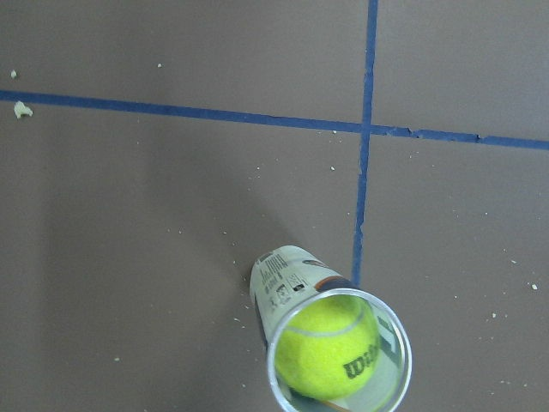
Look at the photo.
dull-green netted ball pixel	Not in frame.
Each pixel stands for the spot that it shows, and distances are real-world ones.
the point at x=151, y=277 → the point at x=528, y=154 length	0.426 m.
container in frame	Yes.
tennis ball in view	Yes.
